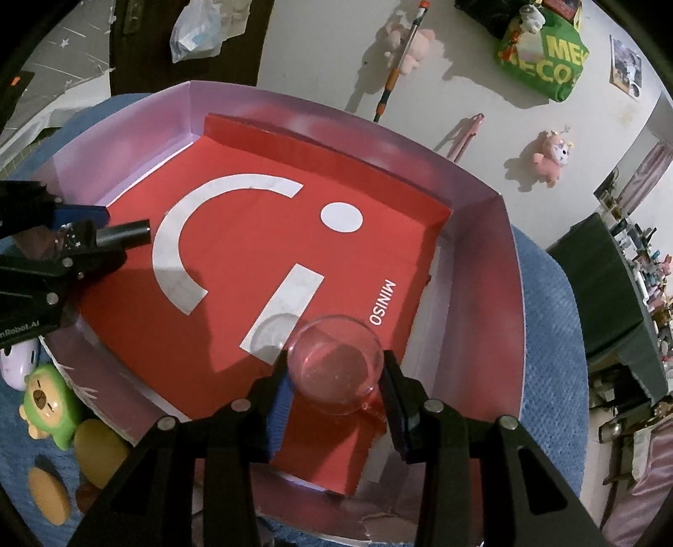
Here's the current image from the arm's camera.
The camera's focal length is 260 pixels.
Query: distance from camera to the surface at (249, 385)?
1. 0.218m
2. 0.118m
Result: 2
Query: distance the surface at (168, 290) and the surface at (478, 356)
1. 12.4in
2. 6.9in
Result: 2
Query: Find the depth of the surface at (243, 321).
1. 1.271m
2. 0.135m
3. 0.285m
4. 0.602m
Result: 2
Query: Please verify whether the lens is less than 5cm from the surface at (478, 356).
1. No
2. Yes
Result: 1
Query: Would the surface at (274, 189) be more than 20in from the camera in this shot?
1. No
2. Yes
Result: 1
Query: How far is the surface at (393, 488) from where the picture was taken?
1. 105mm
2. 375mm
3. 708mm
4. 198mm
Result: 1
